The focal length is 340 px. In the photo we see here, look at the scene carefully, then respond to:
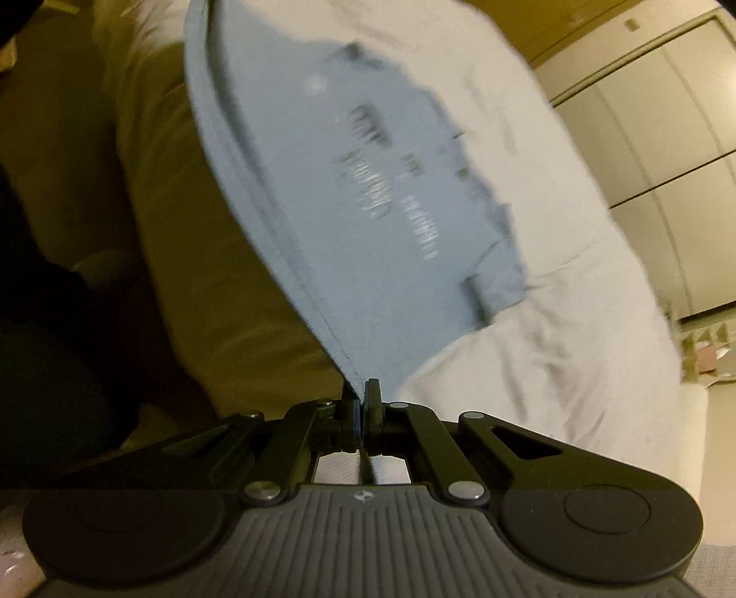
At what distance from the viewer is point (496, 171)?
63.7 centimetres

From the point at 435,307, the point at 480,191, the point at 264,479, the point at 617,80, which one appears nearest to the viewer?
the point at 264,479

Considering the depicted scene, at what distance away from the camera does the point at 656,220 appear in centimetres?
140.5

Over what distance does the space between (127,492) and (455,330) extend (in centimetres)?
42.1

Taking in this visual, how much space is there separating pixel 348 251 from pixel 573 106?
2101 mm

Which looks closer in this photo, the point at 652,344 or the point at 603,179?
the point at 652,344

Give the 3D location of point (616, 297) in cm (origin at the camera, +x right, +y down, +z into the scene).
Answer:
(62.1, -4.1, 70.7)

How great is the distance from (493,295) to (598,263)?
1.601 feet

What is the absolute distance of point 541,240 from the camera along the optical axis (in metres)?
0.65

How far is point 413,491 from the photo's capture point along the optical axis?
0.06 m

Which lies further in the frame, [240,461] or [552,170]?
[552,170]

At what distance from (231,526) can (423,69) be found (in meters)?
0.82

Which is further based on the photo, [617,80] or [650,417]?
[617,80]

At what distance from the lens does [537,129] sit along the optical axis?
0.86 m

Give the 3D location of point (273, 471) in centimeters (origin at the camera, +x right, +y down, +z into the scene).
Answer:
(-2.0, 3.3, 6.4)

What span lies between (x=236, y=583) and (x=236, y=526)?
0.01m

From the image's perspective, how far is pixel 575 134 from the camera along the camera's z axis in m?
1.62

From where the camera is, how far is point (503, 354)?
48.3 cm

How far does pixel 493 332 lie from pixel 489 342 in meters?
0.02

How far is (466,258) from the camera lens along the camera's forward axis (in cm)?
48.6

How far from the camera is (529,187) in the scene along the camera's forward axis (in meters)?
0.69

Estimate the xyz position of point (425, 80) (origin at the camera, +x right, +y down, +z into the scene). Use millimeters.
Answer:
(117, -497, 604)

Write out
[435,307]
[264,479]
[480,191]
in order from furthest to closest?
[480,191], [435,307], [264,479]
